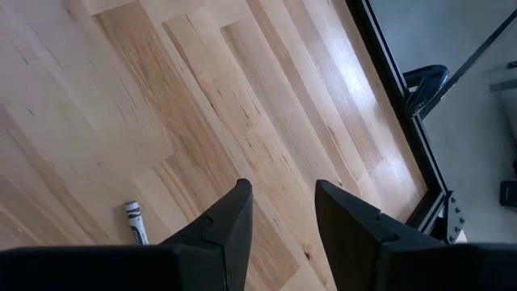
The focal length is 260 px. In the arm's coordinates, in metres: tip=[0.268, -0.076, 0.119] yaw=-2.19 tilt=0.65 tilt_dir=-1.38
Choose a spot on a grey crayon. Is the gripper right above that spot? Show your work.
Grey crayon: at (134, 222)
Going straight down, the gripper lands at: (204, 178)
Offset right in the picture ≈ -0.054 m
Offset up in the picture ≈ -0.031 m
Picture right, in the arm's axes = (cos(yaw), sin(yaw)) = (cos(-2.19), sin(-2.19)) = (-0.580, -0.814)
Picture up, in the arm's axes = (-sin(yaw), cos(yaw)) = (0.814, -0.580)
Move = offset right · picture right + offset up · picture up = -0.054 · (-0.580, -0.814) + (-0.031) · (0.814, -0.580) = (0.006, 0.062) m
New position = tip + move = (0.268, -0.076) + (0.006, 0.062) = (0.274, -0.014) m
Length of the move = √(0.006² + 0.062²) = 0.062 m
Lined up (within 0.02 m)? 0.062 ≥ 0.02, so no
